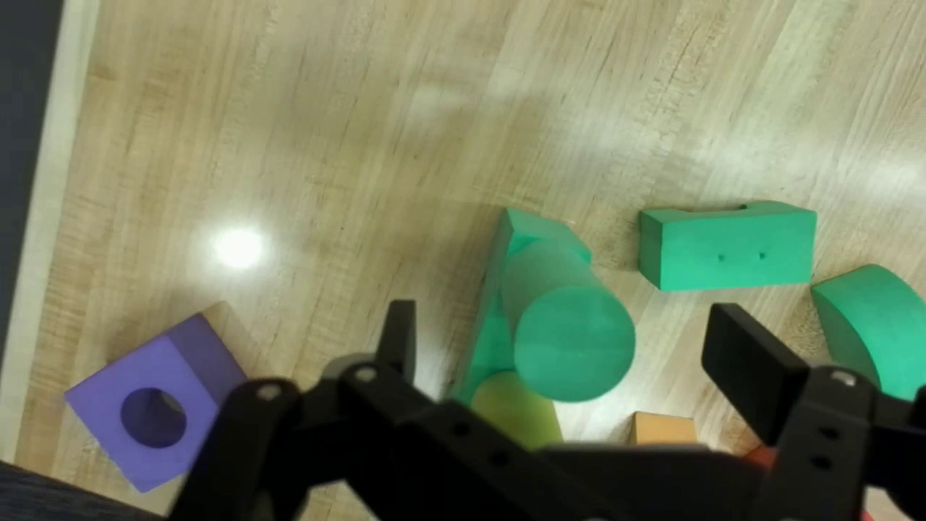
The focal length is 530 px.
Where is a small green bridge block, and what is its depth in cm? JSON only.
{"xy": [738, 248], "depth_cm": 26.8}
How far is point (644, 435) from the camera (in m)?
0.33
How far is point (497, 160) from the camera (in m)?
0.30
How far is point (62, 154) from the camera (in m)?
0.31
